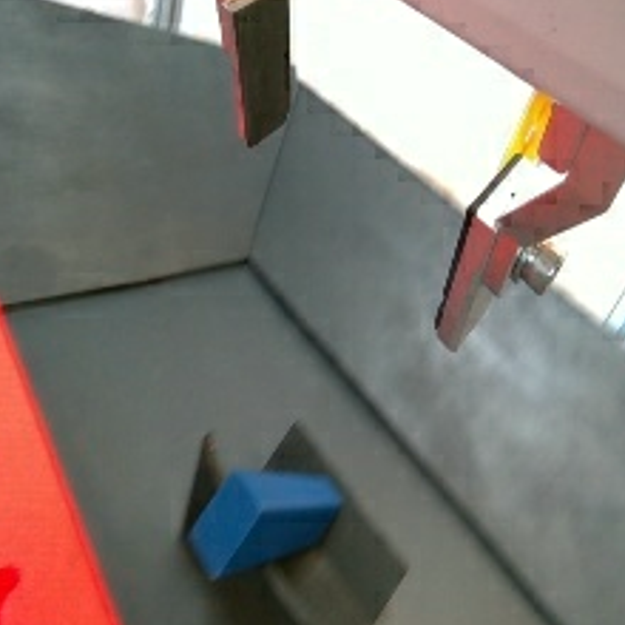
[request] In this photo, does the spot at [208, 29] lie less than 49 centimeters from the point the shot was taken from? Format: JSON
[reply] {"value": false}
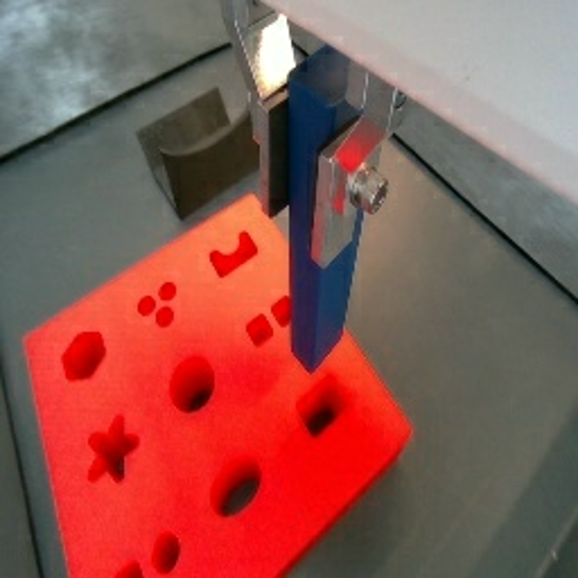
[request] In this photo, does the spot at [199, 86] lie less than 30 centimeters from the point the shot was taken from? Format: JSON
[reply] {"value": false}
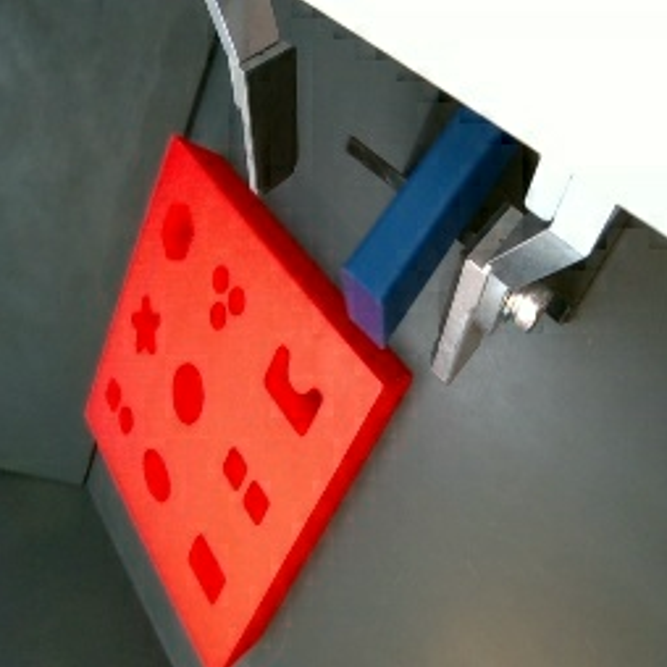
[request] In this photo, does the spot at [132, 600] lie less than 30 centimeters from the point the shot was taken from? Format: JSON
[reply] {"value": false}
